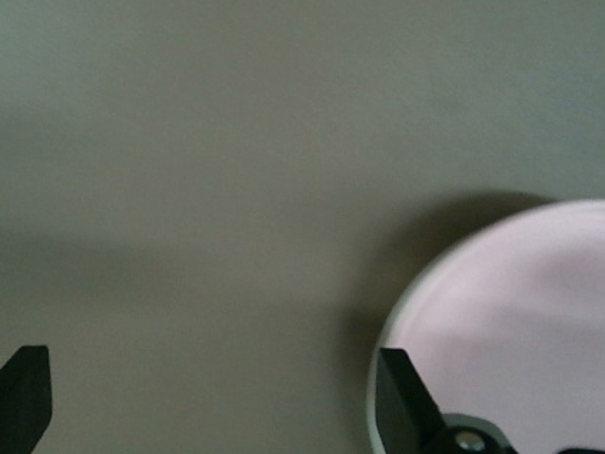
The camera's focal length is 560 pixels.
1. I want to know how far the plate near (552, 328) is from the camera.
30.2 centimetres
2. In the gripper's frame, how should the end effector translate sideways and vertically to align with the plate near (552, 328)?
17.7 centimetres right, then 3.6 centimetres down
